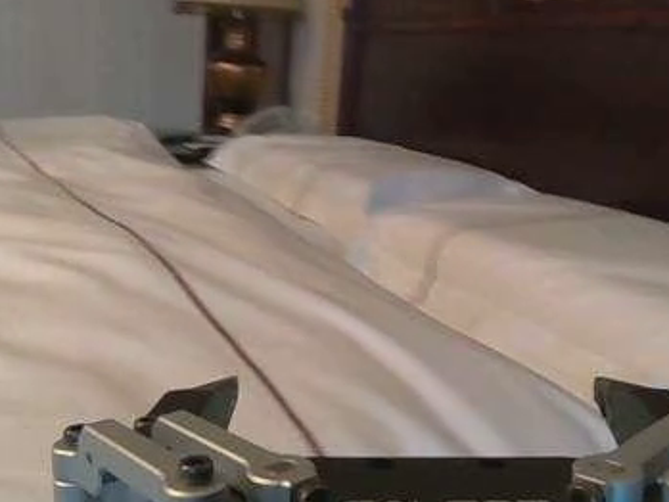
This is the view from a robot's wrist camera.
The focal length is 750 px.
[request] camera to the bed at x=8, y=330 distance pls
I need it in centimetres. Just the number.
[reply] 53.6
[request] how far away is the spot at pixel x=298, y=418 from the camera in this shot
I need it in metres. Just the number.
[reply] 0.409
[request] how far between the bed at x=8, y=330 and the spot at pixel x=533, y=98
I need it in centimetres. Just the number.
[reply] 116.6
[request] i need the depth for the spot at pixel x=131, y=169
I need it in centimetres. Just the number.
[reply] 102.0
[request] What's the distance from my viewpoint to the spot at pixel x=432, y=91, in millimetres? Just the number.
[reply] 1800
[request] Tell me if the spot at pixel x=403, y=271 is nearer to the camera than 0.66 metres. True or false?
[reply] False
